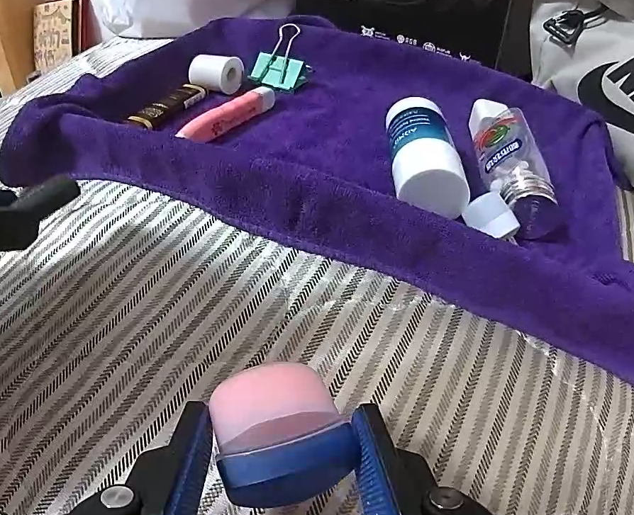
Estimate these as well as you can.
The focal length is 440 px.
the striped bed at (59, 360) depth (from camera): 6.1 inches
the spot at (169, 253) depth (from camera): 7.9 inches
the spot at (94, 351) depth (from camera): 6.3 inches
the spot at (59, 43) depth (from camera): 25.9 inches
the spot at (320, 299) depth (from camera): 7.3 inches
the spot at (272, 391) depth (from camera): 4.3 inches
